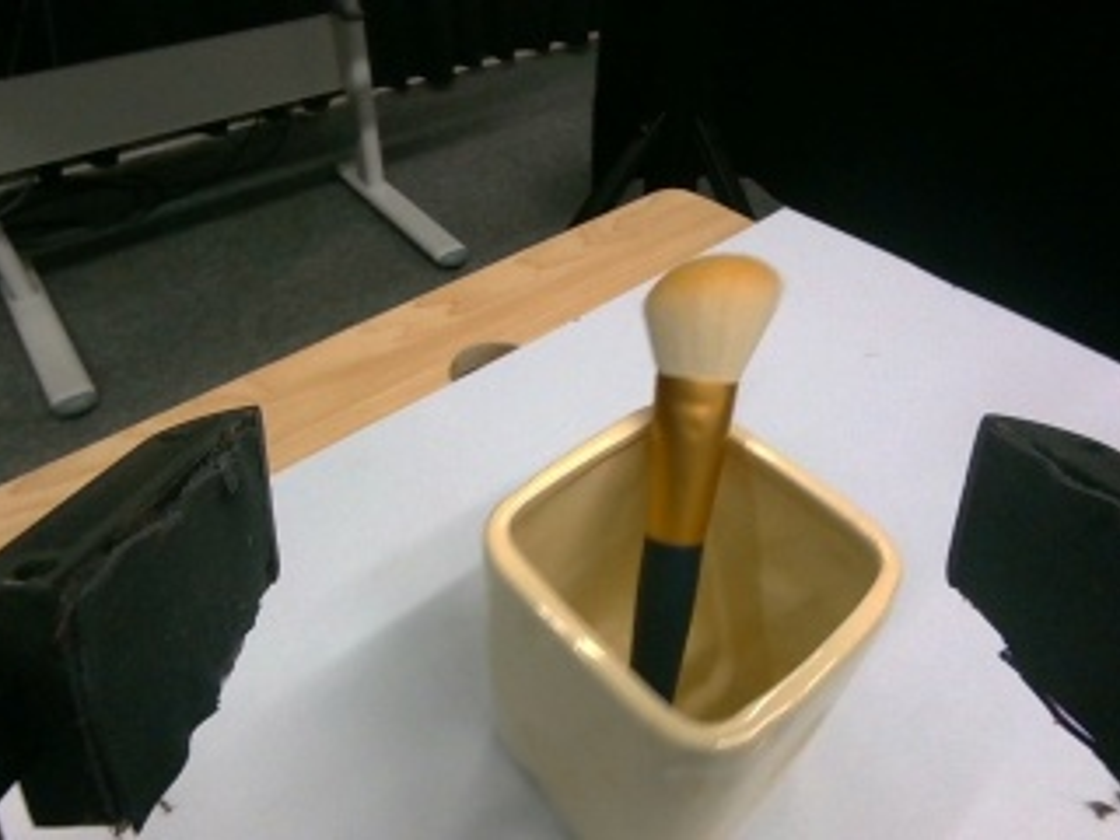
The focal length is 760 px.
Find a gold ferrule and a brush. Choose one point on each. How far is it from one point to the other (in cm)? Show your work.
Gold ferrule: pixel (694, 404), depth ≈ 20.0 cm
Brush: pixel (708, 306), depth ≈ 19.1 cm
Difference in the image plane ≈ 2.5 cm
Depth difference = 20.0 − 19.1 = 0.9 cm
Total distance = √(difference in the image plane² + depth difference²) = √(2.5² + 0.9²) = 2.7 cm
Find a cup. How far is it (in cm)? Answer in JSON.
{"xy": [649, 768], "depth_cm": 16.5}
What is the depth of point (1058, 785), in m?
0.253
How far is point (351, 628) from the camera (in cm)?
29.1
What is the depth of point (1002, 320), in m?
0.440
